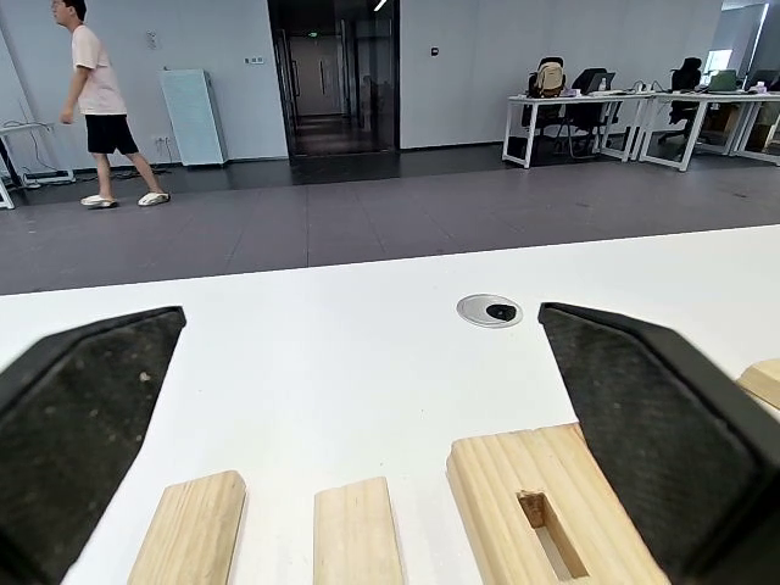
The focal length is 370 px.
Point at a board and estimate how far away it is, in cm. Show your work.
Position in the image: (188, 545)
Endpoints: (151, 521), (235, 539)
Size in the image = √((235 - 151)² + (539 - 521)²) = 86 px
True size ≈ 3.9 cm
Depth = focal length × true size / size in the image = 370 × 3.9 / 86 = 16.8 cm
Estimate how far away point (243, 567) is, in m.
0.175
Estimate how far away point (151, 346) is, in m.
0.084
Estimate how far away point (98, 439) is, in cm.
6.6
